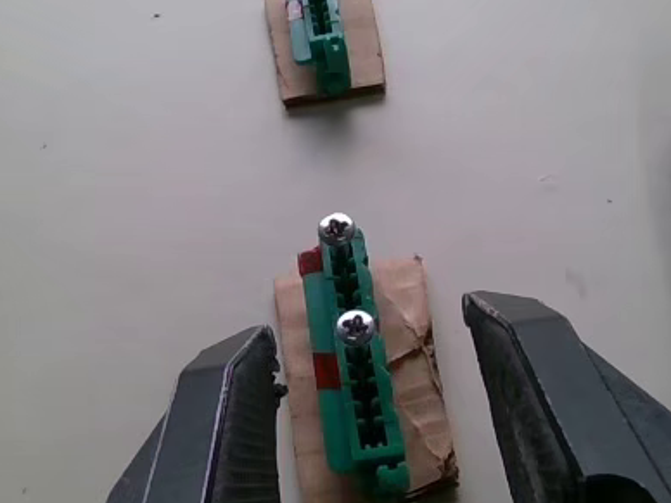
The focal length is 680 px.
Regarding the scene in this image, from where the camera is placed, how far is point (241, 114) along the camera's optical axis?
6.49 inches

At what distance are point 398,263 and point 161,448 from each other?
0.07 m

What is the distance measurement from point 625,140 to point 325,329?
92 millimetres

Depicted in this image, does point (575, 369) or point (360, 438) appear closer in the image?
point (575, 369)

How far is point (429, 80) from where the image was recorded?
0.541ft

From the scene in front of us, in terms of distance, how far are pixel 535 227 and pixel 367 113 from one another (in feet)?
0.16

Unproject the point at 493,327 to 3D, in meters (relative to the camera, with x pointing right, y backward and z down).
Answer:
(0.020, -0.086, 0.010)

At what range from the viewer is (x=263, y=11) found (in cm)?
18.0

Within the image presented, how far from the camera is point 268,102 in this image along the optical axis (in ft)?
0.55

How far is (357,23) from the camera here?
0.559 feet

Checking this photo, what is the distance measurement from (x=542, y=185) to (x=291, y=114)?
0.198 ft

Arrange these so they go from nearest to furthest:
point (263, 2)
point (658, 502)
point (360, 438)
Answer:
1. point (658, 502)
2. point (360, 438)
3. point (263, 2)

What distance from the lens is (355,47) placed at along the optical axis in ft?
0.55

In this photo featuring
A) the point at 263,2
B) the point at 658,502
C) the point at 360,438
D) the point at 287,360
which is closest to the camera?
the point at 658,502

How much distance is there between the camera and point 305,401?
4.71 inches

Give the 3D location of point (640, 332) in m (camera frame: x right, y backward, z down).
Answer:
(0.058, -0.129, 0.015)

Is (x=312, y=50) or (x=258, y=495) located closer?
(x=258, y=495)

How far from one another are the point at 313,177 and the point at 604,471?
0.345ft

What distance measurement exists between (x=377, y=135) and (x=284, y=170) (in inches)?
0.91

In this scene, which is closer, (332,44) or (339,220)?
(339,220)

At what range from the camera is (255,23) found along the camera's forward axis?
7.02 inches

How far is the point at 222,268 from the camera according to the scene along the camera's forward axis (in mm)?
144

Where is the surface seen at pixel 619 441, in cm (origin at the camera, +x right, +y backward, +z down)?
(2.7, -6.4, 1.8)
